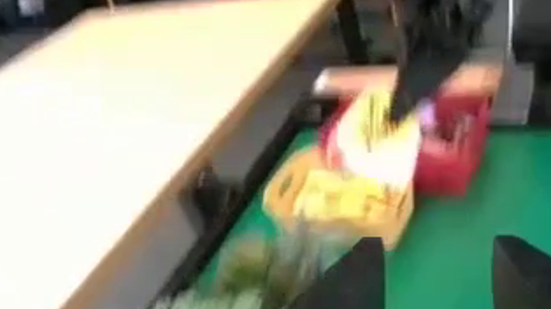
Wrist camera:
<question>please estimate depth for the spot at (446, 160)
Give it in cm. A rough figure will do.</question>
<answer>61 cm from the camera.</answer>
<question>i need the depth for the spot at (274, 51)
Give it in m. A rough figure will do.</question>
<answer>About 1.14 m.</answer>
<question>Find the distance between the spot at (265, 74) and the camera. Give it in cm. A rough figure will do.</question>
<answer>It's roughly 106 cm from the lens.</answer>
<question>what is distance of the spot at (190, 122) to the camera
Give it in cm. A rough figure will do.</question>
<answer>Approximately 99 cm.</answer>
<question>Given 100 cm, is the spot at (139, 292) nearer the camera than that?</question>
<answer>yes</answer>
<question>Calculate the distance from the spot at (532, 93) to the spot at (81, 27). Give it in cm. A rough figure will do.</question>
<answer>That's roughly 138 cm.</answer>
